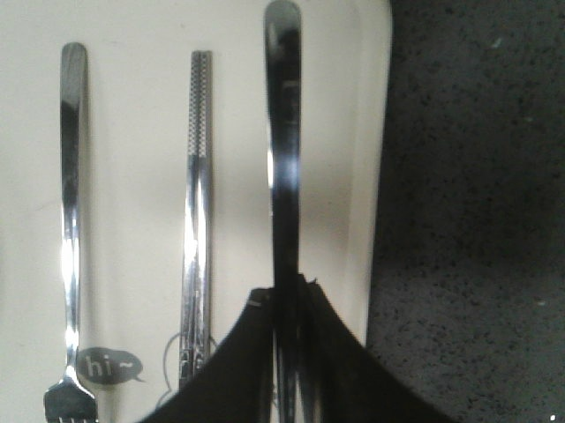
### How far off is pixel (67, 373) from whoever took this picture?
It's 192 millimeters away.

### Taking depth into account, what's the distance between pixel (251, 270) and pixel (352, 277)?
Around 43 millimeters, point to point.

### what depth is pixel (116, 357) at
200 millimeters from the camera.

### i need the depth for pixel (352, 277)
I'd estimate 180 millimeters.

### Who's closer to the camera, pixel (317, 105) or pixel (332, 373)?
It's pixel (332, 373).

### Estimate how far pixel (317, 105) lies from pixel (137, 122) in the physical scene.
Looks like 74 millimeters.

